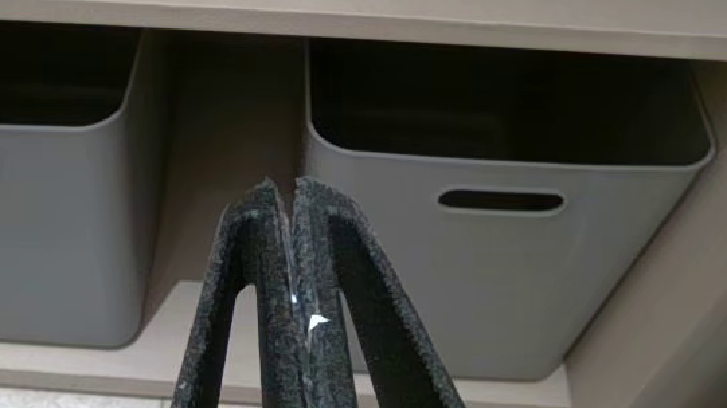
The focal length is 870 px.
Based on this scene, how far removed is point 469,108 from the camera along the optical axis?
3.001 ft

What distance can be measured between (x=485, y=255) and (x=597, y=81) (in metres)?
0.21

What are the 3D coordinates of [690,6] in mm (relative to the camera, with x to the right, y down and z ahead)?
(172, -106, 505)

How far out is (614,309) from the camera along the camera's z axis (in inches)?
29.07

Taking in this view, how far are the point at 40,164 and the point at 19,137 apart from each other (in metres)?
0.03

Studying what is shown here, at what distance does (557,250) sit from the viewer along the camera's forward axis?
645 millimetres

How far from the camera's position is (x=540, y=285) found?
684 millimetres

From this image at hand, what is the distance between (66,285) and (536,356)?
403 mm

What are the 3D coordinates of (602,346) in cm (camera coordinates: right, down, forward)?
(19.4, 12.0, 75.6)

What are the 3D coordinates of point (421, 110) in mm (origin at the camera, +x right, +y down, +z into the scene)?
(54, -94, 908)

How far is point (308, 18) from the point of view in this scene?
46.3 centimetres

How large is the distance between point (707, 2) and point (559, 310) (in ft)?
0.94

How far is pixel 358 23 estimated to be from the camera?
46.7 cm

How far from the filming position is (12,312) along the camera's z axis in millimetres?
704

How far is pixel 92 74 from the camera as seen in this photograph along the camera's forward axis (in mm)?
848

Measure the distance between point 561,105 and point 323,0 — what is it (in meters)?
0.41

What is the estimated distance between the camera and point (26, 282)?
0.67 metres
